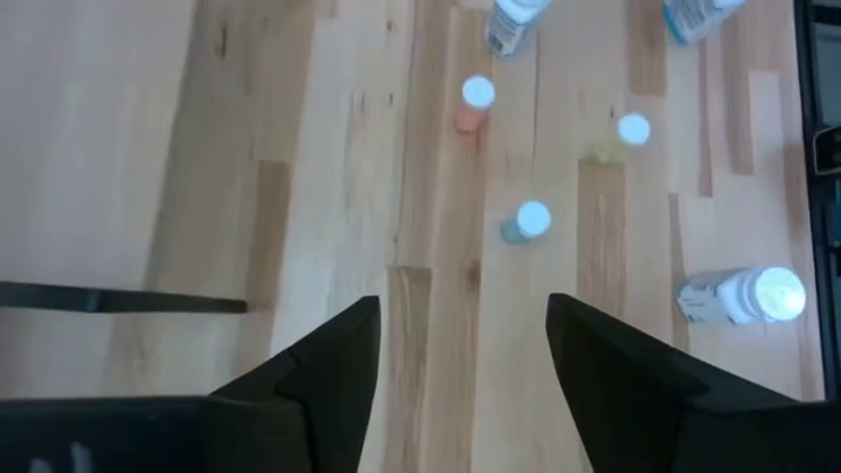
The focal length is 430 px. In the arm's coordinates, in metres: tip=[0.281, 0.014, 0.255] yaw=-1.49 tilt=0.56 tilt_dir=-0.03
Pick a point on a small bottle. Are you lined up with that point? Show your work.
Small bottle: at (754, 294)
Going straight down, the gripper lands at: (416, 327)
Offset right in the picture ≈ 0.245 m
Offset up in the picture ≈ 0.021 m
Picture right, in the arm's axes = (cos(yaw), sin(yaw)) = (cos(-1.49), sin(-1.49)) = (0.081, -0.997)
Picture up, in the arm's axes = (-sin(yaw), cos(yaw)) = (0.997, 0.081)
Move = offset right × picture right + offset up × picture up = 0.245 × (0.081, -0.997) + 0.021 × (0.997, 0.081) = (0.041, -0.243) m
New position = tip + move = (0.281, 0.014) + (0.041, -0.243) = (0.322, -0.229) m
Distance to move = √(0.041² + (-0.243)²) = 0.246 m
Lined up (within 0.02 m)? 0.246 ≥ 0.02, so no
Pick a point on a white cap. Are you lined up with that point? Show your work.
White cap: at (477, 90)
Going straight down, the gripper lands at: (416, 327)
Offset right in the picture ≈ 0.045 m
Offset up in the picture ≈ 0.186 m
Picture right, in the arm's axes = (cos(yaw), sin(yaw)) = (cos(-1.49), sin(-1.49)) = (0.081, -0.997)
Picture up, in the arm's axes = (-sin(yaw), cos(yaw)) = (0.997, 0.081)
Move = offset right × picture right + offset up × picture up = 0.045 × (0.081, -0.997) + 0.186 × (0.997, 0.081) = (0.189, -0.030) m
New position = tip + move = (0.281, 0.014) + (0.189, -0.030) = (0.470, -0.016) m
Distance to move = √(0.189² + (-0.030)²) = 0.191 m
Lined up (within 0.02 m)? 0.191 ≥ 0.02, so no
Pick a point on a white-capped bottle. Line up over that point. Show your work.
White-capped bottle: at (702, 21)
Going straight down, the gripper lands at: (416, 327)
Offset right in the picture ≈ 0.269 m
Offset up in the picture ≈ 0.283 m
Picture right, in the arm's axes = (cos(yaw), sin(yaw)) = (cos(-1.49), sin(-1.49)) = (0.081, -0.997)
Picture up, in the arm's axes = (-sin(yaw), cos(yaw)) = (0.997, 0.081)
Move = offset right × picture right + offset up × picture up = 0.269 × (0.081, -0.997) + 0.283 × (0.997, 0.081) = (0.304, -0.245) m
New position = tip + move = (0.281, 0.014) + (0.304, -0.245) = (0.585, -0.231) m
Distance to move = √(0.304² + (-0.245)²) = 0.390 m
Lined up already (within 0.02 m)? 0.390 ≥ 0.02, so no
